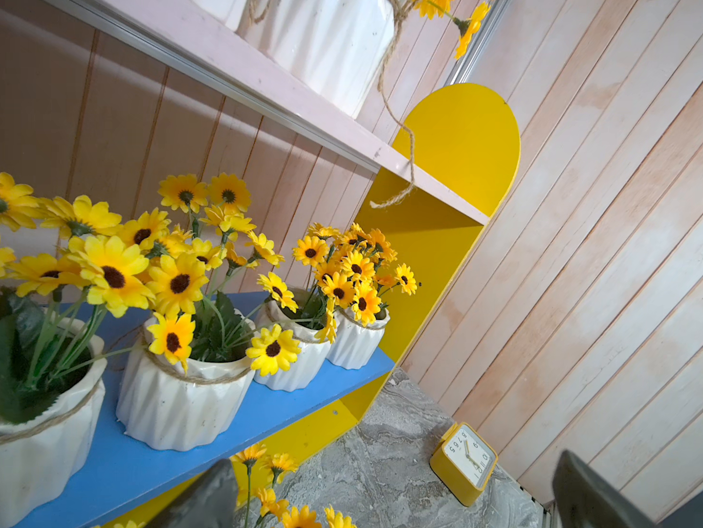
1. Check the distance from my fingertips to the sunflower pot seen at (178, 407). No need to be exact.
About 8 inches.
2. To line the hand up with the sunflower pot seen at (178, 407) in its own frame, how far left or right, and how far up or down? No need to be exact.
Left by 6 inches, down by 4 inches.
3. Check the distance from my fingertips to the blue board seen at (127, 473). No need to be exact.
About 9 inches.
